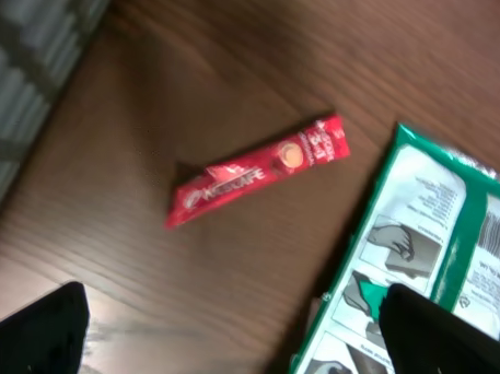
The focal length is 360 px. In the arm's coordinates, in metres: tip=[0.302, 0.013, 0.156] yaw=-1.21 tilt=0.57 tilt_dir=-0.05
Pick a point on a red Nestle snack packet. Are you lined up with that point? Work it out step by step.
Red Nestle snack packet: pixel (315, 145)
Where the gripper would land: (172, 238)
Offset right in the picture ~ 0.104 m
Offset up in the picture ~ 0.070 m
Picture right, in the arm's axes = (cos(yaw), sin(yaw)) = (cos(-1.21), sin(-1.21)) = (0.353, -0.936)
Picture up, in the arm's axes = (-sin(yaw), cos(yaw)) = (0.936, 0.353)
Move = offset right * picture right + offset up * picture up = 0.104 * (0.353, -0.936) + 0.070 * (0.936, 0.353) = (0.102, -0.073) m
Target = tip + move = (0.302, 0.013) + (0.102, -0.073) = (0.404, -0.060) m
Length of the move = sqrt(0.102**2 + (-0.073)**2) = 0.125 m
Lined up (within 0.02 m)? 0.125 >= 0.02, so no
